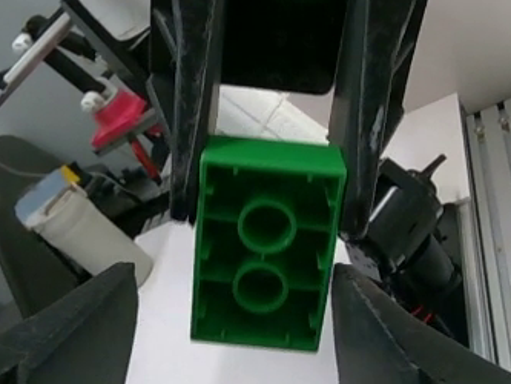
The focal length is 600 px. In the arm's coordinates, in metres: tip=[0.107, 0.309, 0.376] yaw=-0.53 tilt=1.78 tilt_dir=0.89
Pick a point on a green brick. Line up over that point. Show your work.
Green brick: pixel (270, 194)
Spot straight below the gripper: (232, 275)
Error right in the image ≈ 0.022 m
Error up in the image ≈ -0.001 m
Image right, in the arm's axes = (cos(yaw), sin(yaw)) = (cos(-0.53), sin(-0.53)) = (0.863, -0.506)
Image up, in the arm's axes = (-sin(yaw), cos(yaw)) = (0.506, 0.863)
Move = error right * image right + error up * image up = 0.022 * (0.863, -0.506) + (-0.001) * (0.506, 0.863) = (0.018, -0.012) m
New position = tip + move = (0.107, 0.309) + (0.018, -0.012) = (0.125, 0.297) m
Distance to move = sqrt(0.018^2 + (-0.012)^2) = 0.022 m
Lined up already (within 0.02 m)? 0.022 >= 0.02, so no
